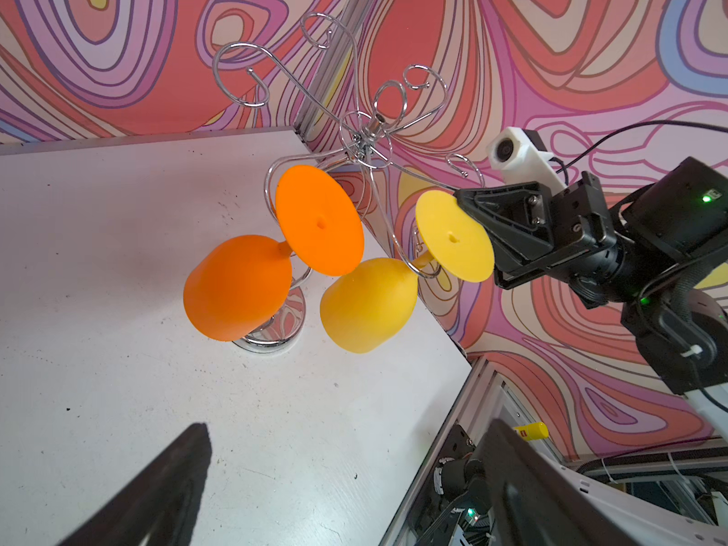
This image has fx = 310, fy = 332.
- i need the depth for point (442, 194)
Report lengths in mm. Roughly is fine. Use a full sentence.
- The estimated depth of point (442, 194) from the camera is 250 millimeters.
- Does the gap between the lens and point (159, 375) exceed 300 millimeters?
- Yes
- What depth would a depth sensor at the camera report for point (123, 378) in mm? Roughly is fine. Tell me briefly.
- Point (123, 378) sits 346 millimeters from the camera.
